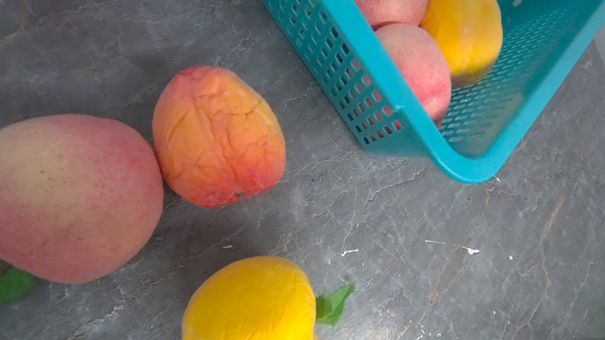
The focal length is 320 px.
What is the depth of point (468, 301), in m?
0.293
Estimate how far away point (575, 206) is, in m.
0.396
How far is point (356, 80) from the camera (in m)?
0.201
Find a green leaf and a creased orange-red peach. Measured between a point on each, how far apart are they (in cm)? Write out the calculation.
Green leaf: at (7, 283), depth: about 15.2 cm
Creased orange-red peach: at (217, 130), depth: about 15.6 cm
Difference across the image: about 12.1 cm
Depth difference = 15.6 - 15.2 = 0.4 cm
Straight-line distance = sqrt(difference across the image^2 + depth difference^2) = sqrt(12.1^2 + 0.4^2) = 12.1 cm
